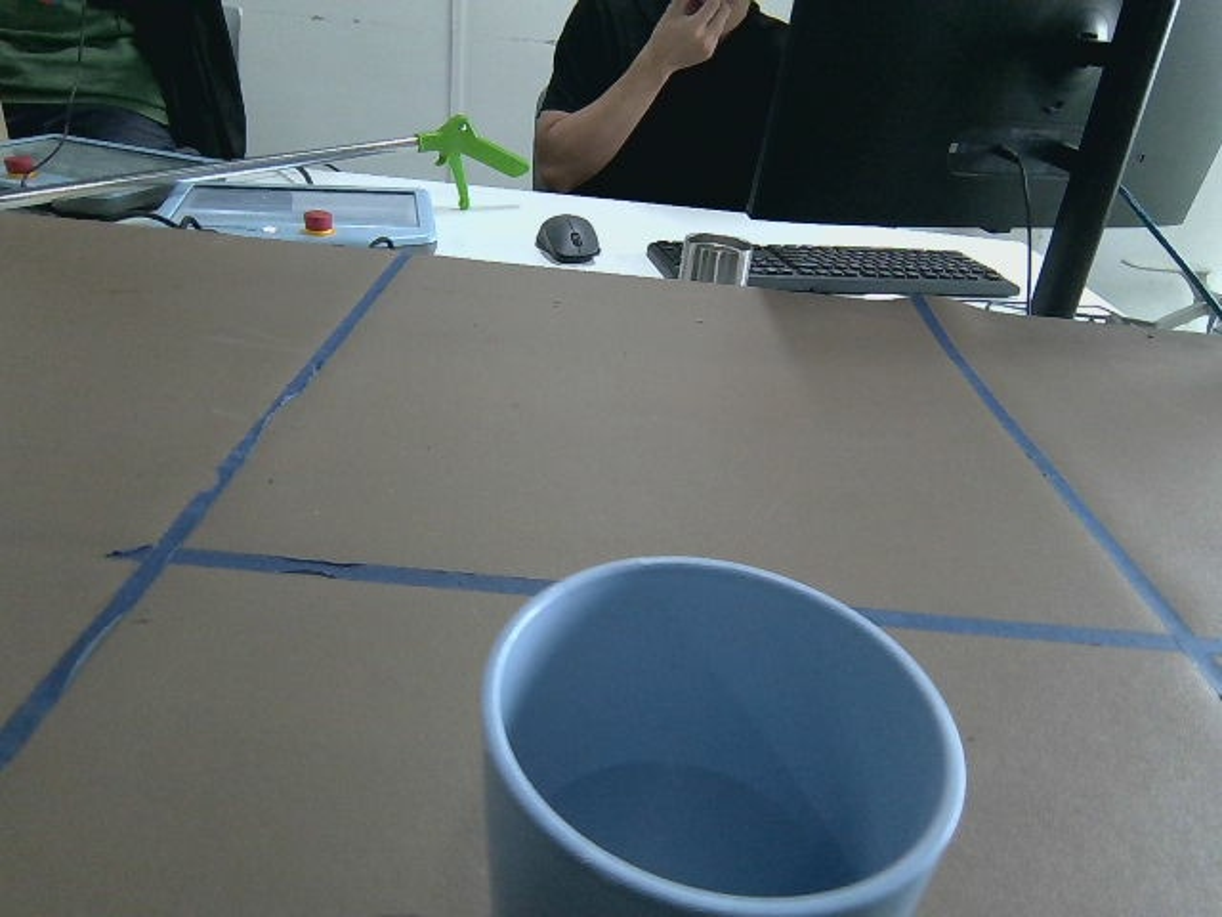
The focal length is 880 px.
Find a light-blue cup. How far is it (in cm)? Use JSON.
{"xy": [724, 734], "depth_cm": 19.0}
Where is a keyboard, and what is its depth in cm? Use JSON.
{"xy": [841, 268], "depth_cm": 105.8}
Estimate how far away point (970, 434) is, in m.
0.496
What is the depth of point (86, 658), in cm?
28.3
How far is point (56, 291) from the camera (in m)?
0.553
